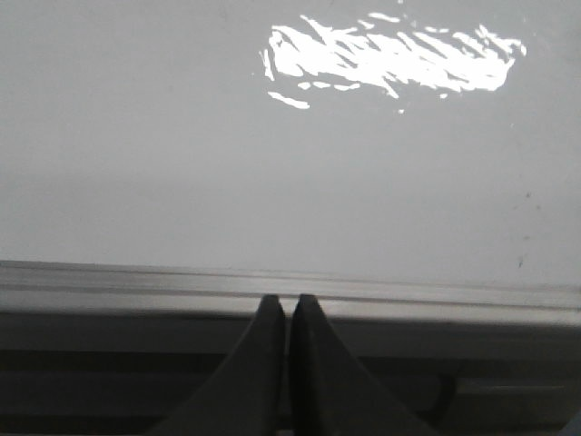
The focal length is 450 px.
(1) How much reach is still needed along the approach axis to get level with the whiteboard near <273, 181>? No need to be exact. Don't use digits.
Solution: Ten centimetres.
